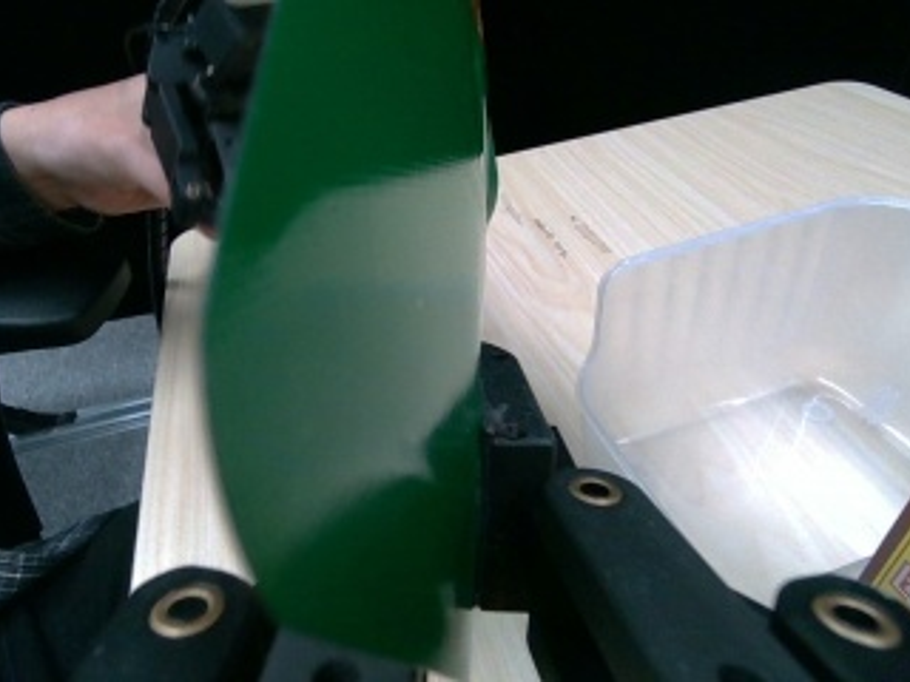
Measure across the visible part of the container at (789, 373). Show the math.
Physical span: about 13.1 cm
Edges: (762, 223), (855, 566)
Apparent span = sqrt((855 - 762)^2 + (566 - 223)^2) = 355 px
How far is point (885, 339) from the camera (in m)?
0.253
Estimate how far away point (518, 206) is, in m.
0.451
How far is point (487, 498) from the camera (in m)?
0.079
